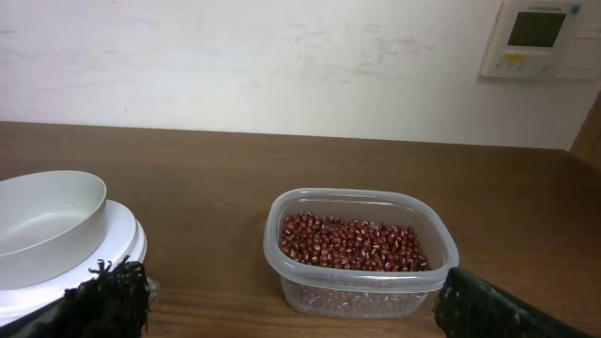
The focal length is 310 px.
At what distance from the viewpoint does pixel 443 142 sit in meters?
0.643

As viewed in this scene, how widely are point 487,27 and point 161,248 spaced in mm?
626

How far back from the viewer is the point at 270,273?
314mm

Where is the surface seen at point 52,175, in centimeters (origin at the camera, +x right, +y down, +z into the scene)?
(-24.4, 0.6, 29.9)

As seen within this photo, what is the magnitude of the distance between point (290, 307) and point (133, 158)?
38.5 centimetres

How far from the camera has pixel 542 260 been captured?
351mm

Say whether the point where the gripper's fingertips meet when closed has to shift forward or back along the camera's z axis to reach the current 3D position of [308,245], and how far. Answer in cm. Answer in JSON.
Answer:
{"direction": "forward", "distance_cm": 18.3}

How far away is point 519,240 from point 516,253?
0.030m

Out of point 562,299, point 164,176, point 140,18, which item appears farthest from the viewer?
point 140,18

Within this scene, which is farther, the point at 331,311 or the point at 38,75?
the point at 38,75

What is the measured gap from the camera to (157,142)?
1.876ft

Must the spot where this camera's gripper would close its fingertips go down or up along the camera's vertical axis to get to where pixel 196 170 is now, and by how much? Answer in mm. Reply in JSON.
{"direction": "up", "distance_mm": 32}

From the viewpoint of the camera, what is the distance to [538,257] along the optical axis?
1.166 ft

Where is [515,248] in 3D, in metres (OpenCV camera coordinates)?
(0.265, 0.097, 0.368)

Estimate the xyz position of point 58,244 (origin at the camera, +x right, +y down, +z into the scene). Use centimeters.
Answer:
(-18.2, 5.8, 23.0)

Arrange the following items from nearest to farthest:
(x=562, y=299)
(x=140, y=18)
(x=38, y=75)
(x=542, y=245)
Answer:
(x=562, y=299) → (x=542, y=245) → (x=140, y=18) → (x=38, y=75)

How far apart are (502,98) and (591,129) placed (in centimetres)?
20.2

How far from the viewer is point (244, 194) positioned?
43.7 cm

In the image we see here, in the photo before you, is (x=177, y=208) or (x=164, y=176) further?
(x=164, y=176)

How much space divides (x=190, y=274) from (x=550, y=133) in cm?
74.2

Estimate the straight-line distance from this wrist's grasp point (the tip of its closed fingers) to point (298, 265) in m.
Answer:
0.141

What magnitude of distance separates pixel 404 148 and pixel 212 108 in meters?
0.391

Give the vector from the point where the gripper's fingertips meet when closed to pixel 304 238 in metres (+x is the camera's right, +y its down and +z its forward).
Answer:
(0.007, 0.031, 0.190)

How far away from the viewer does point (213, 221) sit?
38.1cm

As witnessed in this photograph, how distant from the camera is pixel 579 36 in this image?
537 mm

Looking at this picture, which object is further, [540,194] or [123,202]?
[540,194]

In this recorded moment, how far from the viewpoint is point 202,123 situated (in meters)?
0.623
